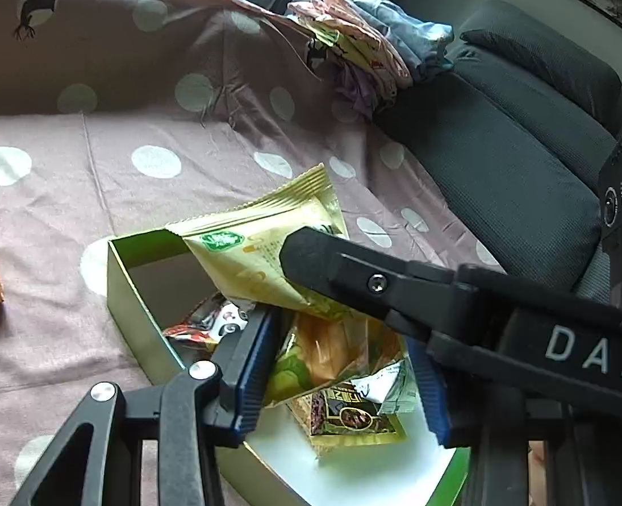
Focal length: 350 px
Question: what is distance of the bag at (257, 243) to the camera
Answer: 11.4 centimeters

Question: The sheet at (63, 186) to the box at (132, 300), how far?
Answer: 20.7 centimeters

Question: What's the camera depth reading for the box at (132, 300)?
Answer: 19.4 centimeters

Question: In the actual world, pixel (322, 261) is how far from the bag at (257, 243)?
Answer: 2.7 centimeters

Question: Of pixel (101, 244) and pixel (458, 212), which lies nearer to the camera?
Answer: pixel (101, 244)

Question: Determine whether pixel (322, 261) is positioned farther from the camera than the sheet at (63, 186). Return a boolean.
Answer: false

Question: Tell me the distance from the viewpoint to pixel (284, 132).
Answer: 62.0 centimeters

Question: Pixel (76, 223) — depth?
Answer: 27.9 centimeters

